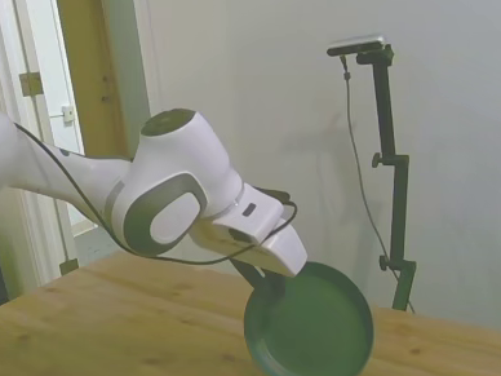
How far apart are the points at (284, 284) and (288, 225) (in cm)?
15.0
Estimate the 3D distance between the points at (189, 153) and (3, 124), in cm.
21.0
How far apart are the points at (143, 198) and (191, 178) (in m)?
0.062
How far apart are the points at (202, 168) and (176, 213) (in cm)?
6.4
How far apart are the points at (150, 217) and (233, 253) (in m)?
0.210
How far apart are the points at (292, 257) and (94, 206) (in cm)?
26.0
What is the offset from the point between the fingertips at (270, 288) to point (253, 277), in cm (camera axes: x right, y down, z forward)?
-2.6, -1.8, 0.3
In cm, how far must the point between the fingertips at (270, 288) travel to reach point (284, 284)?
3.9
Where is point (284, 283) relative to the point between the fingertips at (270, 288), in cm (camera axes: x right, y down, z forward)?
1.6, -1.4, -3.5
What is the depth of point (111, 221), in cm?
59.7
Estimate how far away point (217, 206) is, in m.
0.638
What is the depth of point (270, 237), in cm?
64.1
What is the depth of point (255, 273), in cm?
80.3
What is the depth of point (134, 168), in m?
0.594
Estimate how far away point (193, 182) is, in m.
0.591
